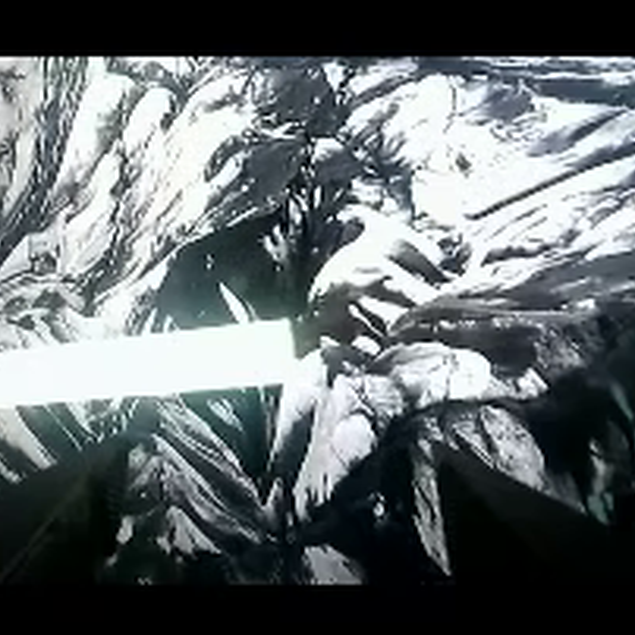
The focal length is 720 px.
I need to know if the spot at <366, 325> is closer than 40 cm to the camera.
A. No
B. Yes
B
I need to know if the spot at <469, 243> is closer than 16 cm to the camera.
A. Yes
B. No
B
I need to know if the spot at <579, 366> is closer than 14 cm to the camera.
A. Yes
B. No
B
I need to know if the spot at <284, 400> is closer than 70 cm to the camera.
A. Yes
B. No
A
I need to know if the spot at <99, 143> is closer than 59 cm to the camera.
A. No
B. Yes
B
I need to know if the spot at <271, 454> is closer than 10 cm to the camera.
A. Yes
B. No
B
